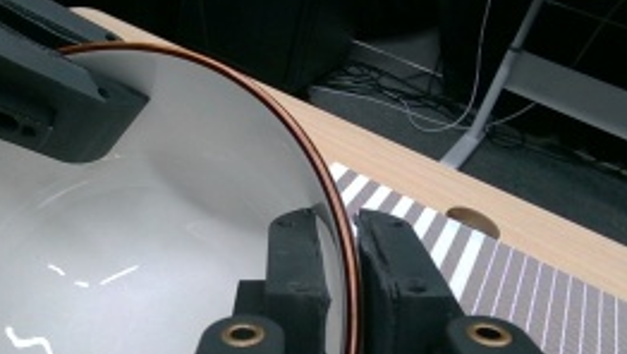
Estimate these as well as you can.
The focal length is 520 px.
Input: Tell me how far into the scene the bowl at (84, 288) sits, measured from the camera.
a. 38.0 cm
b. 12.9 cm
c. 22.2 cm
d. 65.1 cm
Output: b
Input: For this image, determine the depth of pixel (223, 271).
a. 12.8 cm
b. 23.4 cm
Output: a
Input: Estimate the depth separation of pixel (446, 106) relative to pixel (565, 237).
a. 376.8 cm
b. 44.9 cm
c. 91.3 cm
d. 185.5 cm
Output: d
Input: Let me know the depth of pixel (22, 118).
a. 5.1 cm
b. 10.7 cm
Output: b
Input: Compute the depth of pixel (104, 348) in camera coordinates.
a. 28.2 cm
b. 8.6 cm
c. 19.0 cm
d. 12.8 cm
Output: d
